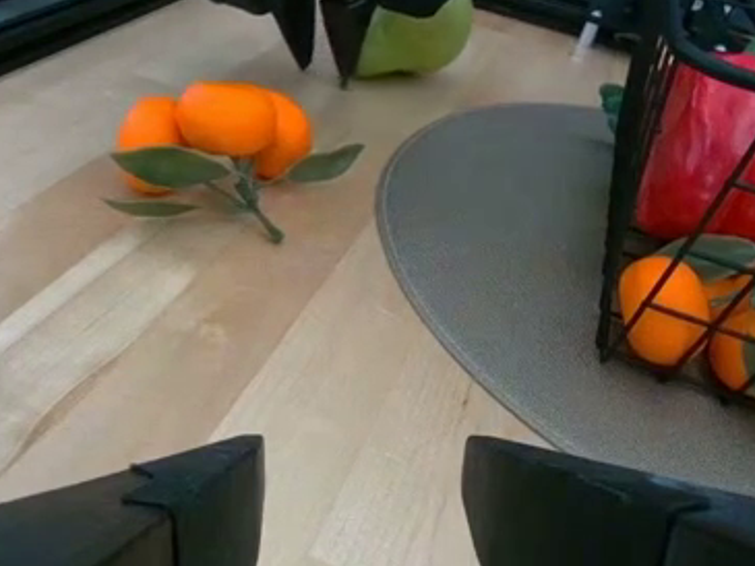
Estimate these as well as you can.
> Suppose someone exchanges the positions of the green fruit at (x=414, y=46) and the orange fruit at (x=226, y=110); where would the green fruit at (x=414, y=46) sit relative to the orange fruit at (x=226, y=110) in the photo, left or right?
left
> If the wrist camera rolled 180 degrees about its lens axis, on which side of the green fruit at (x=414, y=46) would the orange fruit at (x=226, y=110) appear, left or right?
right
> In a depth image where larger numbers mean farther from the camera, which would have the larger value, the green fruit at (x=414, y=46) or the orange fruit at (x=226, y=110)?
the green fruit
